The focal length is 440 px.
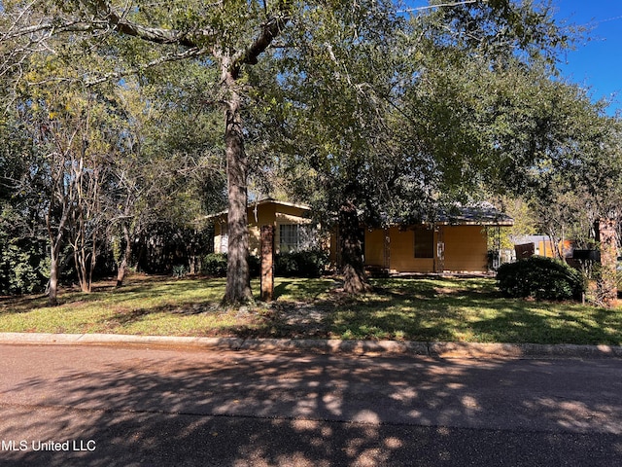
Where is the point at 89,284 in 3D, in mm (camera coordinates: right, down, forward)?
(-7283, 1681, 14531)

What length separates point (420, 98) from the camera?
9.18 metres

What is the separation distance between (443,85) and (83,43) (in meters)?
6.76

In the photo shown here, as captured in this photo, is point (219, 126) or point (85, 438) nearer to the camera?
point (85, 438)

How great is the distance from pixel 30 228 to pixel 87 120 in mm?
6059

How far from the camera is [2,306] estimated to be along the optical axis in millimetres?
11750

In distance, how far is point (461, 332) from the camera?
7992 mm

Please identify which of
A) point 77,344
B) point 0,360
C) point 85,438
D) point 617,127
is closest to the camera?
point 85,438

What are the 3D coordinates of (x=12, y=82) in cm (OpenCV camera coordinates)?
(-504, -255, 745)

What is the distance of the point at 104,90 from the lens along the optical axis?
11922 millimetres

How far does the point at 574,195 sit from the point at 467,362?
14827mm

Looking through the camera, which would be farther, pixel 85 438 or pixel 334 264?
pixel 334 264

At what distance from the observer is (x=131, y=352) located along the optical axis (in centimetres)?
715

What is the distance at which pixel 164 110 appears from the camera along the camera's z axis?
11.4m

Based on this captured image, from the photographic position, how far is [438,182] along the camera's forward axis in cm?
1160

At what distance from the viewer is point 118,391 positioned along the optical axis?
475 centimetres

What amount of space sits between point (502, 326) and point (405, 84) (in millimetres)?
5443

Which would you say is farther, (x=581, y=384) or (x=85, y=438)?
(x=581, y=384)

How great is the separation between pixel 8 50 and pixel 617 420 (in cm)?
1027

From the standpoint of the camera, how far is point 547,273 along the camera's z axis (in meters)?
11.4

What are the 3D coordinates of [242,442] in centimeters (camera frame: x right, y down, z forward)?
(-54, 164, 346)

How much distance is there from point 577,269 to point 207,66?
1077 cm

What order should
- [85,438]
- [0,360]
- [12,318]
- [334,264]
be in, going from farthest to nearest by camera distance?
[334,264], [12,318], [0,360], [85,438]
